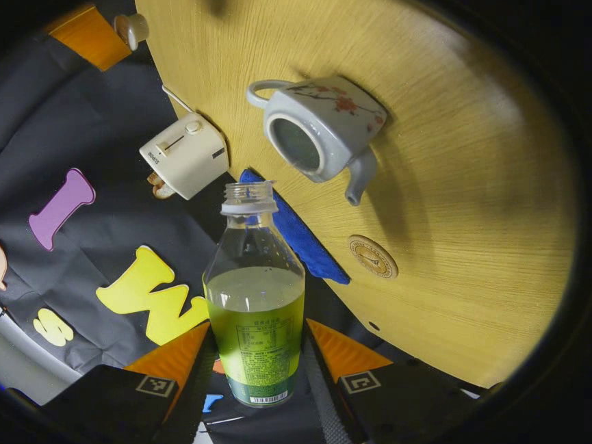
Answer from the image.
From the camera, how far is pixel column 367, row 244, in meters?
0.277 m.
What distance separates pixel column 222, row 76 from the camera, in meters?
0.213 m.
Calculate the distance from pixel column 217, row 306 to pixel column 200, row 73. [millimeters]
346 mm.
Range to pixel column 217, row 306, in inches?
3.8 in.
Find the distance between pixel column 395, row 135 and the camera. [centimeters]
12.8 cm.
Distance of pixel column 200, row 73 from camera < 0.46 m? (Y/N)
Y.
